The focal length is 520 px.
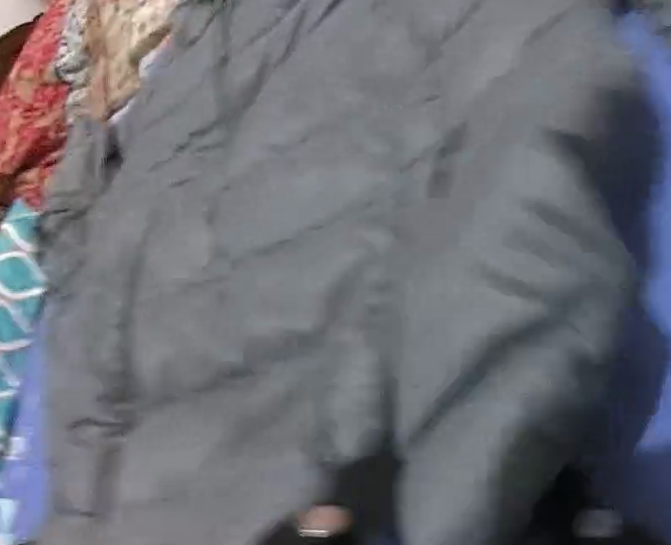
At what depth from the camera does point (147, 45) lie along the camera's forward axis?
0.562 meters

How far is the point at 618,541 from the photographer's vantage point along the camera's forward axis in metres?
0.067

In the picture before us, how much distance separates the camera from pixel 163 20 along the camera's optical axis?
0.538 metres

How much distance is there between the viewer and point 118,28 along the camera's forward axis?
606 millimetres

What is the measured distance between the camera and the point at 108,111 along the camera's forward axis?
65.3 centimetres

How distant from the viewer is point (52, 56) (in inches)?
29.49

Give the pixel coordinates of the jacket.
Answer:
(320, 206)

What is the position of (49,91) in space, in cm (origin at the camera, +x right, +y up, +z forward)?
(-51.8, 31.2, 76.6)

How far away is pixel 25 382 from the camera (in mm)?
734

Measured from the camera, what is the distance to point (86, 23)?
667 mm

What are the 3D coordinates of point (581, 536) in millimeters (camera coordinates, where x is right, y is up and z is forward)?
(39, -44, 71)
